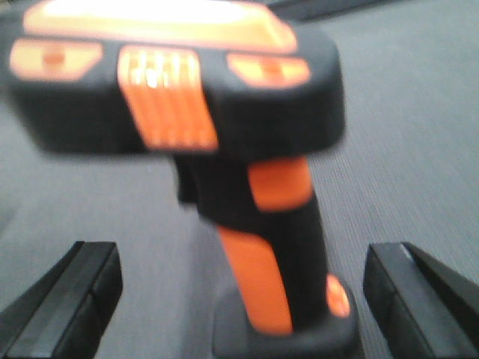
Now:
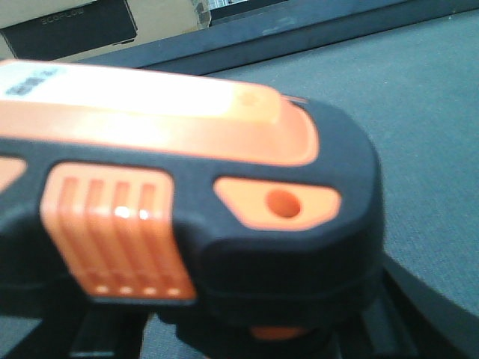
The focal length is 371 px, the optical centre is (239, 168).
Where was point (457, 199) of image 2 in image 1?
[431, 145]
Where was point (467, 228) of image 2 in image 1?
[436, 167]
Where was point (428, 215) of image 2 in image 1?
[404, 158]
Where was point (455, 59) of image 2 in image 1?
[444, 28]
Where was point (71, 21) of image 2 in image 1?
out of view
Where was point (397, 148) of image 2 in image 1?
[382, 105]
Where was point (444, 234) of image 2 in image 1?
[415, 172]
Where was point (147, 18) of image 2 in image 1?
out of view
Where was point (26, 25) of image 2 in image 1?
out of view
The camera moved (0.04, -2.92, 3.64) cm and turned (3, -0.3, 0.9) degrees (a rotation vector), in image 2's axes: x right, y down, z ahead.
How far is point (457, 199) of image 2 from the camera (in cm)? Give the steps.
Same point in image 1: (431, 145)
Lens distortion: small
With the camera's turn undone = (431, 145) rotated by (-3, 0.3, -0.9) degrees = (433, 161)
Parallax in y = 161 - 199 = -38 px
Pixels from centre = 161 - 168 = -7 px
Depth = (focal length · move down - pixels from centre · move ahead) / parallax = (371 · (-2.92) - (-7) · 3.64) / (-38) = (-1083.32 - (-25.48)) / (-38) = -1057.84 / (-38) = 27.8 cm
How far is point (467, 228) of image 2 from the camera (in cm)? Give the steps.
Same point in image 1: (436, 167)
Lens distortion: small
With the camera's turn undone = (436, 167) rotated by (-3, 0.3, -0.9) degrees = (439, 183)
Parallax in y = 183 - 228 = -45 px
Pixels from centre = 183 - 168 = 15 px
Depth = (focal length · move down - pixels from centre · move ahead) / parallax = (371 · (-2.92) - 15 · 3.64) / (-45) = (-1083.32 - 54.6) / (-45) = -1137.92 / (-45) = 25.3 cm
